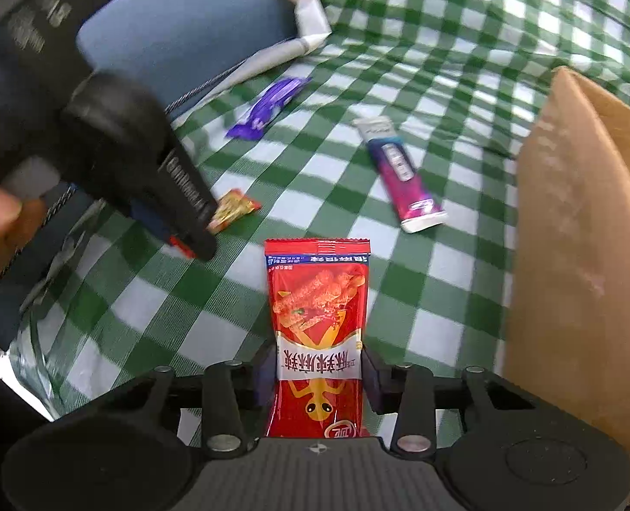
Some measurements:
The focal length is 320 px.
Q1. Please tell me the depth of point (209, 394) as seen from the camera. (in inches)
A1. 2.9

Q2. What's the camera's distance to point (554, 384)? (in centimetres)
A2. 11.0

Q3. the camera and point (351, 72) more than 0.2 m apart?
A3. Yes.

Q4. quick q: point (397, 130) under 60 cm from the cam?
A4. Yes.

